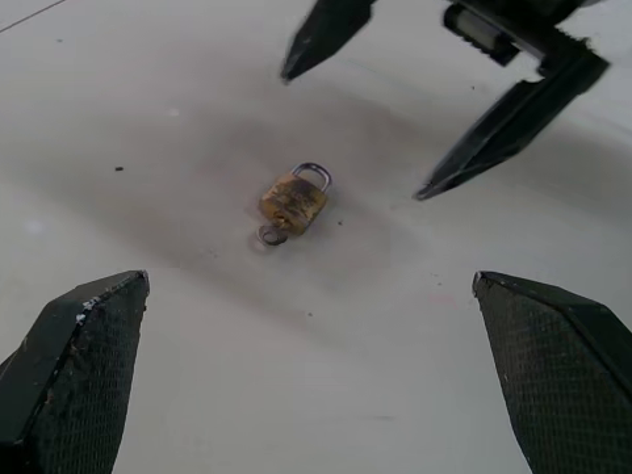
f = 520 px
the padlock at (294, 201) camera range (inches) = 8.5
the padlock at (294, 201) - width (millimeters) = 22
